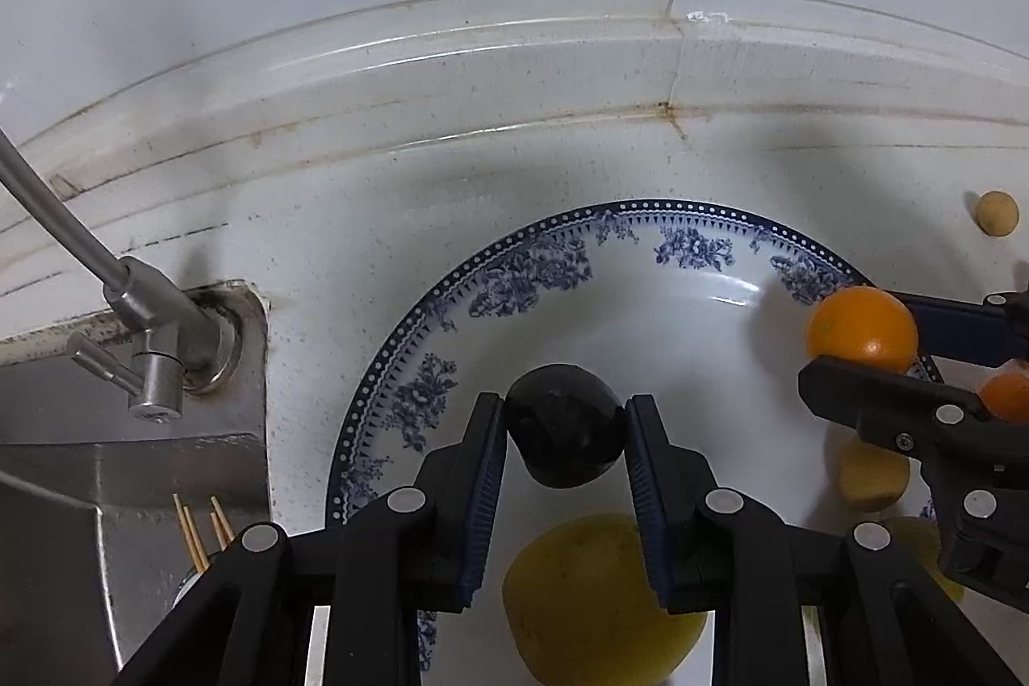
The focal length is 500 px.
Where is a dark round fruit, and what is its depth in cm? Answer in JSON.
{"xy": [565, 436], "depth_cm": 10.6}
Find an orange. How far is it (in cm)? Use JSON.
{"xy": [862, 330], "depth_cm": 11.7}
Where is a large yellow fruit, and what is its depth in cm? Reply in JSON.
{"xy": [601, 607], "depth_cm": 8.5}
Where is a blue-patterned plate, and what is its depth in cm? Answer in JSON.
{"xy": [490, 301], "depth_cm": 15.7}
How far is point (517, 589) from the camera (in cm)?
9.2
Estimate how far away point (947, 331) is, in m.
0.120
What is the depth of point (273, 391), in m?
0.147
